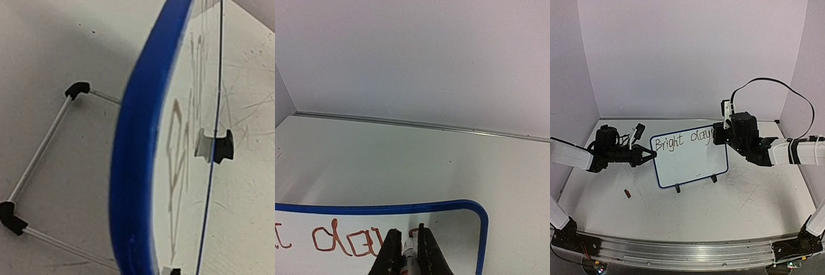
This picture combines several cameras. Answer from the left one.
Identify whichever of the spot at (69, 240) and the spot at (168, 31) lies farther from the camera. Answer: The spot at (69, 240).
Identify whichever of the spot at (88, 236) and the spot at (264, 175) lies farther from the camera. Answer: The spot at (264, 175).
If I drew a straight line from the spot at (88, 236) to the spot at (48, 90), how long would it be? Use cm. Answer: 14.6 cm.
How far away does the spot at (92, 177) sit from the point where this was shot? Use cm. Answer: 28.7 cm.
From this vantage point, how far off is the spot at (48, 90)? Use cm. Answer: 32.4 cm.
